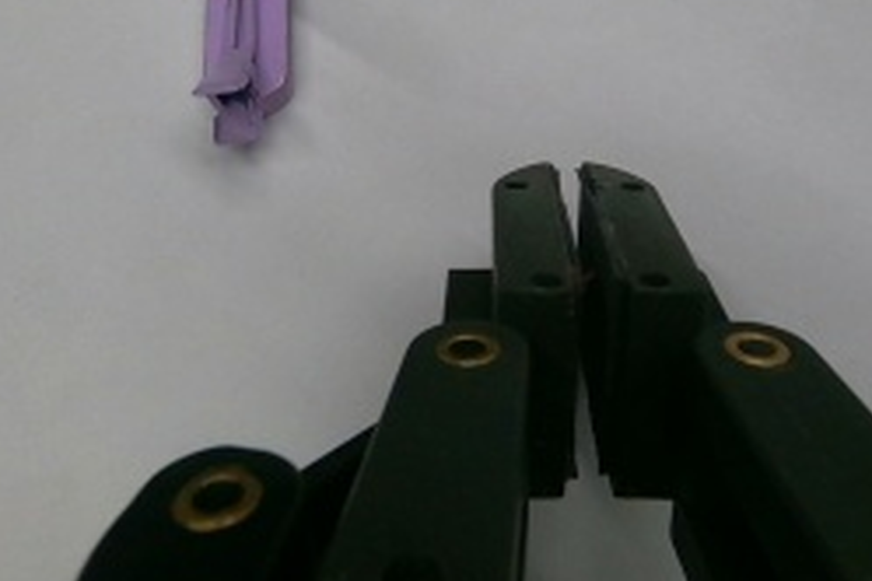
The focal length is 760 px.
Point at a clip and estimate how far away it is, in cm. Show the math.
Position in the image: (243, 29)
Opposite edges: (204, 30), (291, 39)
Size in the image = sqrt((291 - 204)^2 + (39 - 30)^2) = 87 px
Real size ≈ 1.6 cm
Distance = focal length * real size / size in the image = 760 * 1.6 / 87 = 14.0 cm
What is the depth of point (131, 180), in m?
0.128
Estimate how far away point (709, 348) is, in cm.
7.0
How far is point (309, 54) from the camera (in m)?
0.140
